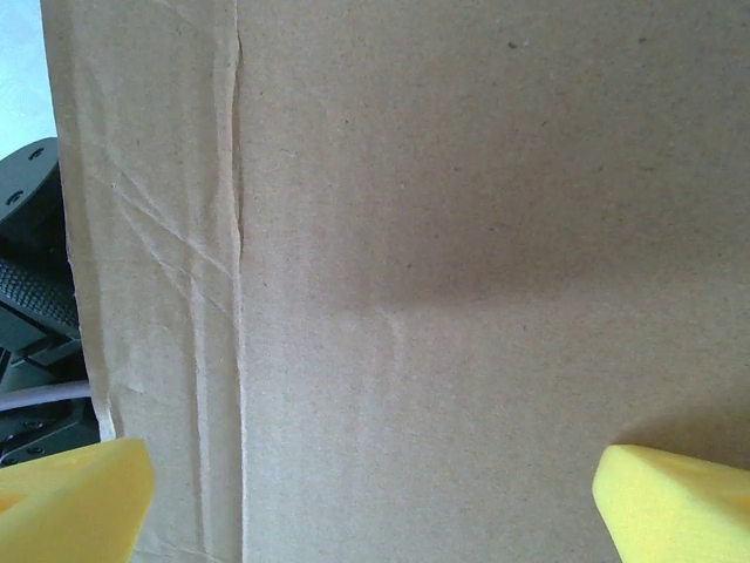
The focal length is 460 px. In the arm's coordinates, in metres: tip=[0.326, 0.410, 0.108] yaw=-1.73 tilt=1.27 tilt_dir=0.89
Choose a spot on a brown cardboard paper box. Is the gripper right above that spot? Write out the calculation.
Brown cardboard paper box: at (407, 255)
Spot straight below the gripper: (493, 451)
Gap right in the picture: about 0.000 m
Gap up in the picture: about 0.043 m
Picture right, in the arm's axes = (cos(yaw), sin(yaw)) = (cos(-1.73), sin(-1.73)) = (-0.159, -0.987)
Picture up, in the arm's axes = (-sin(yaw), cos(yaw)) = (0.987, -0.159)
Move = gap right * picture right + gap up * picture up = 0.000 * (-0.159, -0.987) + 0.043 * (0.987, -0.159) = (0.042, -0.007) m
Target = tip + move = (0.326, 0.410) + (0.042, -0.007) = (0.368, 0.403) m
Distance to move = sqrt(0.042^2 + (-0.007)^2) = 0.043 m
Lined up (within 0.02 m)? 0.043 >= 0.02, so no
